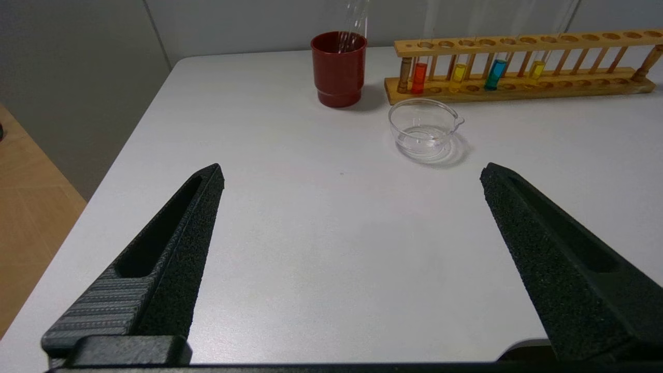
Find the true width of the red cup at pixel (337,66). [millimeters] Answer in JSON.
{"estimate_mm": 73}
The red cup at pixel (337,66) length in millimeters? Answer in JSON.
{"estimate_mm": 112}
